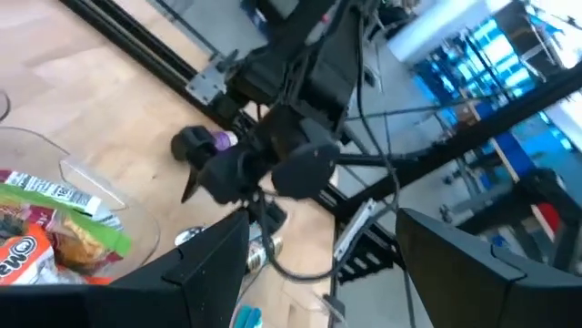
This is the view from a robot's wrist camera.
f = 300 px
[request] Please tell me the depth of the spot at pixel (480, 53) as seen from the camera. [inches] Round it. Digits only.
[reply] 179
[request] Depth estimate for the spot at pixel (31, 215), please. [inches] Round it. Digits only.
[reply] 9
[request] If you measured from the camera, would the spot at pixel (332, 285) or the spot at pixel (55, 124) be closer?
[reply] spot at pixel (55, 124)
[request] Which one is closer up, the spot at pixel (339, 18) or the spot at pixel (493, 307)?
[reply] spot at pixel (493, 307)
